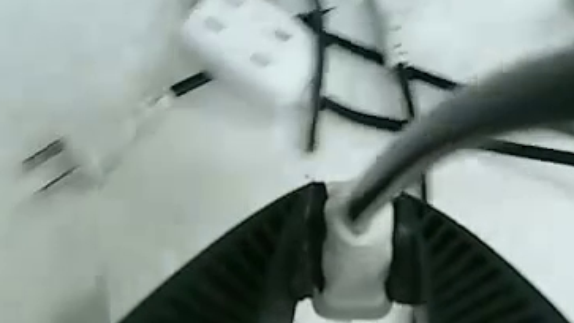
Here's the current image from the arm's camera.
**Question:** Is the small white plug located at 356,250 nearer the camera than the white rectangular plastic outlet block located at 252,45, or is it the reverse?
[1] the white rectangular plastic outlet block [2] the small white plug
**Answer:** [2]

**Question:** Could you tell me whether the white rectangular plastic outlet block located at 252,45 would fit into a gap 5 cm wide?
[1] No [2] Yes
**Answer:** [2]

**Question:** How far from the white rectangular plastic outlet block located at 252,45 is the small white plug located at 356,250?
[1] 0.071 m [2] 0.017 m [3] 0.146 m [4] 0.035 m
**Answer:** [3]

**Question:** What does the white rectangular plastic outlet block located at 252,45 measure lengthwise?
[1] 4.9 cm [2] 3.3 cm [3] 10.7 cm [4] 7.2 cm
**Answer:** [1]

